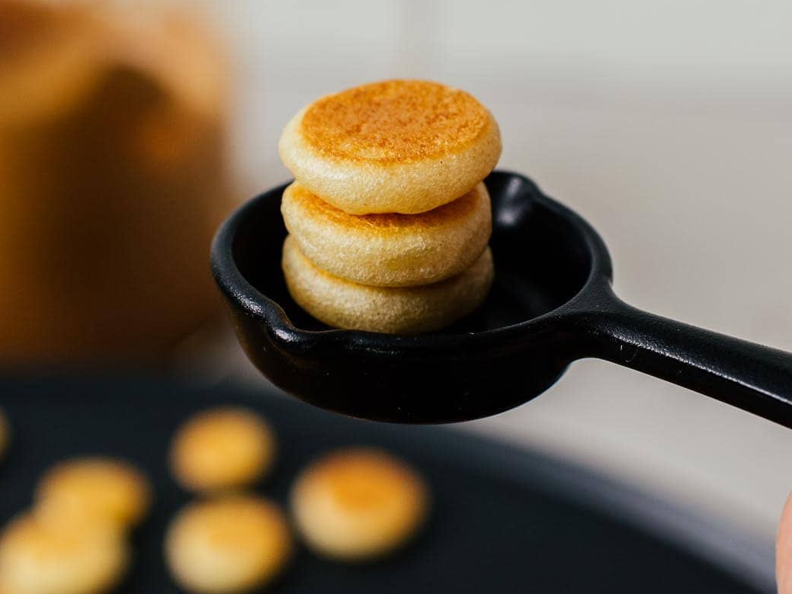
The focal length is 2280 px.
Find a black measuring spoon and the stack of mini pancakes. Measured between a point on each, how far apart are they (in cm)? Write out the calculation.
Black measuring spoon: pixel (498, 338), depth ≈ 24.0 cm
Stack of mini pancakes: pixel (390, 207), depth ≈ 24.0 cm
Offset across the image ≈ 1.8 cm
Depth offset = 24.0 - 24.0 = 0.0 cm
Distance = √(offset across the image² + depth offset²) = √(1.8² + 0.0²) = 1.8 cm
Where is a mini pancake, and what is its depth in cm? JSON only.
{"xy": [390, 146], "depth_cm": 24.3}
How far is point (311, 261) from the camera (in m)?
0.253
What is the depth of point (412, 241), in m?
0.245
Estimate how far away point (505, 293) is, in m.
0.272
